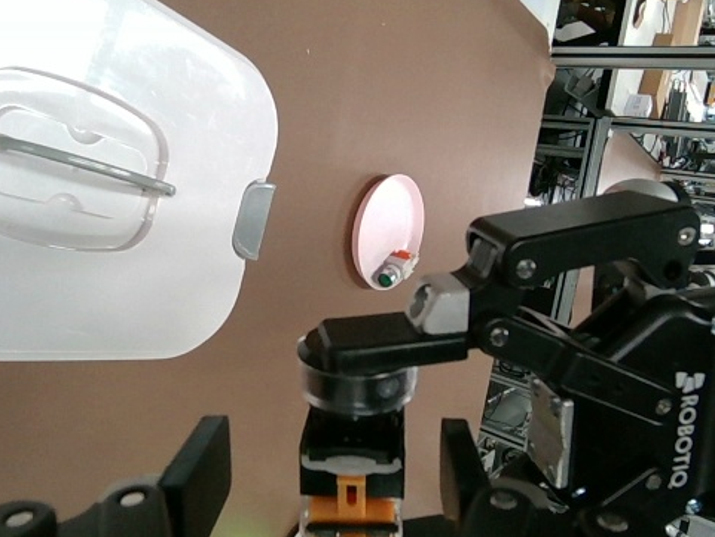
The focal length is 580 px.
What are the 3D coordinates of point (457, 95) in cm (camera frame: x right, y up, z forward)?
(17.7, 30.6, 100.6)

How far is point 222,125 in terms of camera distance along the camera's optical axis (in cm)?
42.2

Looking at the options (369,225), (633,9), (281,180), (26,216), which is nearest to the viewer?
(26,216)

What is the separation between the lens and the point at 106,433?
1.907 ft

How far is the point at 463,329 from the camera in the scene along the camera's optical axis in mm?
150

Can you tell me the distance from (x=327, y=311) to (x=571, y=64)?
0.881m

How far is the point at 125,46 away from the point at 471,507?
340 mm

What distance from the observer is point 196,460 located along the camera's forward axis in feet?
0.440

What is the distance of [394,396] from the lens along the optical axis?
14.8 cm

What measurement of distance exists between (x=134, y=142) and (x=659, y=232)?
12.48 inches

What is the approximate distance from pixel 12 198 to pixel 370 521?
0.276m

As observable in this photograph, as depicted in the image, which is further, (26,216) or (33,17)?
(26,216)

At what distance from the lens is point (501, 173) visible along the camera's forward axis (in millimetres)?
1233

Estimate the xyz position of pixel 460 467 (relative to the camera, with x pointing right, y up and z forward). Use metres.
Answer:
(0.024, -0.046, 0.133)

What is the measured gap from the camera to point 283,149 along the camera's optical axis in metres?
0.690

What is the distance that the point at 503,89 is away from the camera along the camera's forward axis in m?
1.149

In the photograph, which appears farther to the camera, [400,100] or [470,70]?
[470,70]

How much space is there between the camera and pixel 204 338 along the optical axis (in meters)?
0.453

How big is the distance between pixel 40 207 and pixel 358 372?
26.8cm

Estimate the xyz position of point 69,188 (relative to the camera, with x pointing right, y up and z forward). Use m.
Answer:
(-0.170, 0.048, 0.341)

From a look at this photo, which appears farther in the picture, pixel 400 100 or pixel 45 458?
pixel 400 100

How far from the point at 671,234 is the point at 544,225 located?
0.123 feet

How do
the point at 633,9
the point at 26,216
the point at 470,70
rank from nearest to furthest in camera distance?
1. the point at 26,216
2. the point at 470,70
3. the point at 633,9
